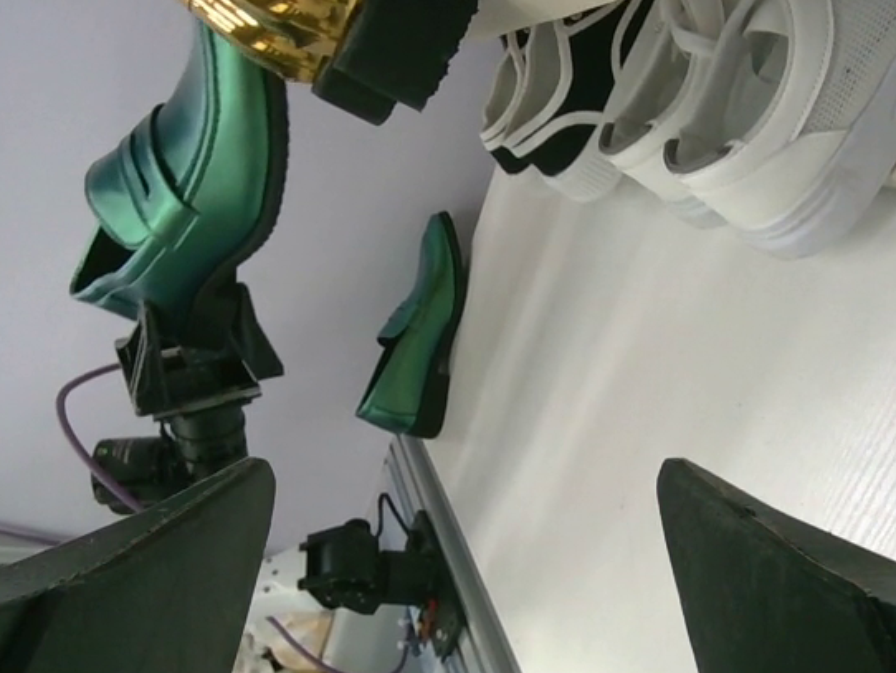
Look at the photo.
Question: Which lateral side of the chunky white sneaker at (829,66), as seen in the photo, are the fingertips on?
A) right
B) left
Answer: B

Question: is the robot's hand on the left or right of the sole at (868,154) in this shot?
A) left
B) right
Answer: A

